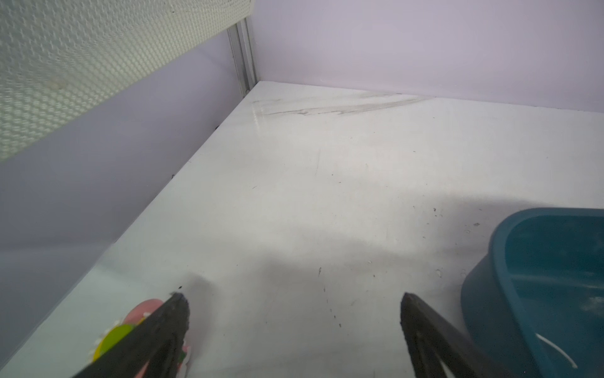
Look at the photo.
Question: Quick check: fingertips to the teal bin near (533,289), along the approach axis, how far?
Answer: roughly 1.7 in

Question: left or right of the jaws: the teal bin near (533,289)
Answer: right

